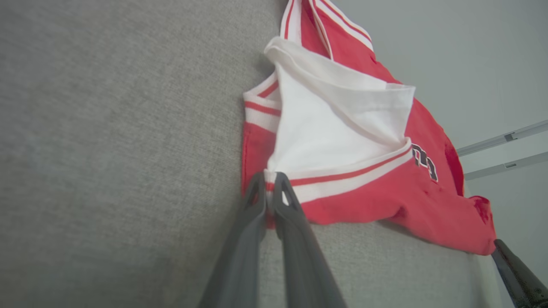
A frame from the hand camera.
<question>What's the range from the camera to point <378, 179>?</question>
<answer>roughly 14.9 centimeters</answer>
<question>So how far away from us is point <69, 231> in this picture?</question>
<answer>roughly 6.5 centimeters</answer>
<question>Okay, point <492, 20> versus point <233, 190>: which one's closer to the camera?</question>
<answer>point <233, 190></answer>
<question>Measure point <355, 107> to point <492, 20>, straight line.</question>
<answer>roughly 72.1 centimeters</answer>
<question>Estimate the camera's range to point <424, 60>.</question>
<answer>roughly 63.4 centimeters</answer>
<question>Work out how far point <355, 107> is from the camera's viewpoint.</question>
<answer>roughly 14.0 centimeters</answer>
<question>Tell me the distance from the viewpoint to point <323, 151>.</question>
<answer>roughly 12.8 centimeters</answer>
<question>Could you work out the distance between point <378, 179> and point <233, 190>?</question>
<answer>roughly 10.5 centimeters</answer>
